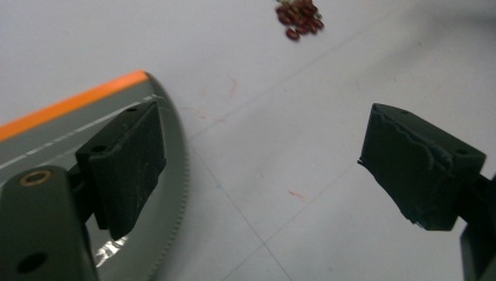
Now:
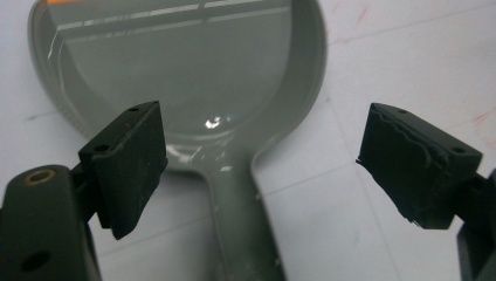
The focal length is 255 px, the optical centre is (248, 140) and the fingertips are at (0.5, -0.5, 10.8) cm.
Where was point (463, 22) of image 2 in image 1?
[329, 64]
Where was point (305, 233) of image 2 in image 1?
out of view
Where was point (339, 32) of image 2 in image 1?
[215, 113]
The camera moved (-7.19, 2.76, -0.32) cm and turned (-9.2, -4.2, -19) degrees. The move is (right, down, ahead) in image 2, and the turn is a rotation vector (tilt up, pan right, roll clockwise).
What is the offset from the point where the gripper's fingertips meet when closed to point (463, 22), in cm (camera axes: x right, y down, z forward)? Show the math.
In image 1: (329, 64)
Lens distortion: small
Corrected for the turn = (329, 64) rotated by (9.2, 4.2, 19) degrees = (384, 52)
Parallax in x = 384 − 463 = -79 px
Pixels from centre = 384 − 248 = 136 px
Depth = (focal length × move right − pixels from centre × move ahead) ÷ parallax = (255 × (-7.19) − 136 × (-0.32)) ÷ (-79) = (-1833.45 − (-43.52)) ÷ (-79) = -1789.93 ÷ (-79) = 22.7 cm
Right of the camera ≈ 19.4 cm
Down from the camera ≈ -10.6 cm
From the fingertips = (right, down, depth) − fingertips = (19.4, -10.6, 22.7) − (0.5, -0.5, 10.8) = (18.9, -10.1, 11.9) cm
Between the fingers? no
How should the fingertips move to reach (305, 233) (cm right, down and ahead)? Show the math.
In image 1: out of view, so can't triangulate
Estimated depth ≈ 16.7 cm
Right of the camera = (x − centre x) × depth ÷ focal length = (305 − 248) × 16.7 ÷ 255 = 3.7 cm
Down from the camera = (y − centre y) × depth ÷ focal length = (233 − 140) × 16.7 ÷ 255 = 6.1 cm
From the fingertips = (right, down, depth) − fingertips = (3.7, 6.1, 16.7) − (0.5, -0.5, 10.8) = (3.2, 6.6, 5.9) cm
Between the fingers? no
